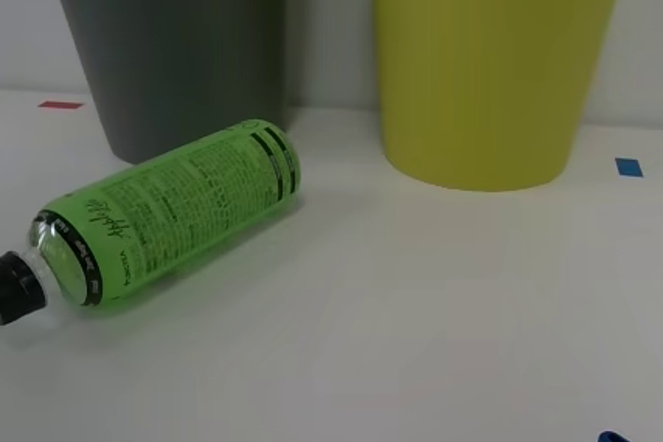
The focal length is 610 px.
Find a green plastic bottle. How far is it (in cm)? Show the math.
Position in the image: (120, 236)
Opposite edges: (121, 173), (163, 275)
Size in the image = √((163 − 121)² + (275 − 173)²) = 110 px
Real size ≈ 6.0 cm
Distance = focal length × real size / size in the image = 610 × 6.0 / 110 = 33.3 cm
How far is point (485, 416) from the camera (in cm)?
27.8
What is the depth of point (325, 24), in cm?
58.6
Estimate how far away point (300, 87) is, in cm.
62.6
